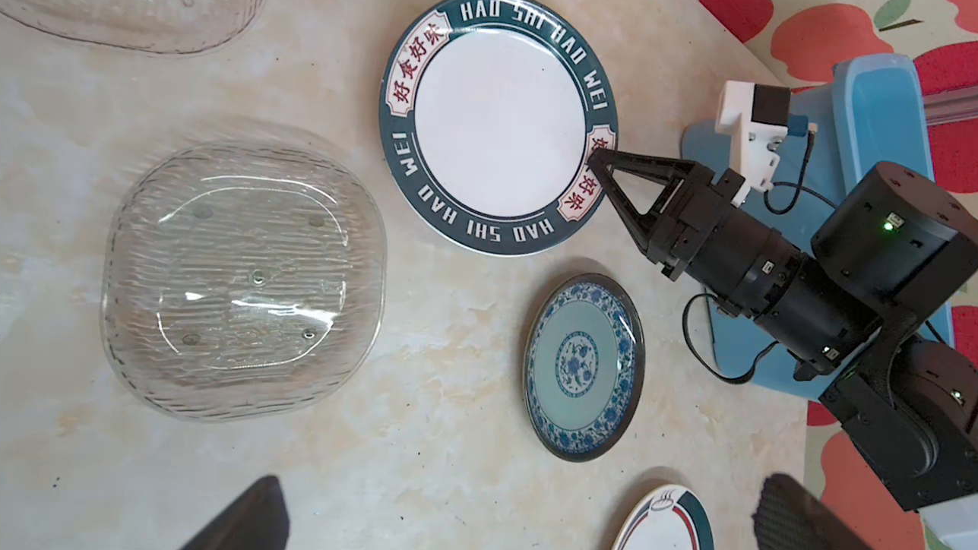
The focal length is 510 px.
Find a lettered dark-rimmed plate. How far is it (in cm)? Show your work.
Pixel: (498, 110)
Edges: (461, 244), (532, 1)
Size in pixels = √((532 - 461)² + (244 - 1)²) = 253 px
Physical size ≈ 17.9 cm
Distance from the camera = focal length × physical size / size in pixels = 510 × 17.9 / 253 = 36.1 cm
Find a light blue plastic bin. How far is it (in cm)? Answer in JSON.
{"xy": [882, 100], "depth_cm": 58.5}
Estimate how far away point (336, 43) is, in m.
0.347
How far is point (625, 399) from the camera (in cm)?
48.6
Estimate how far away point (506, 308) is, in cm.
42.1
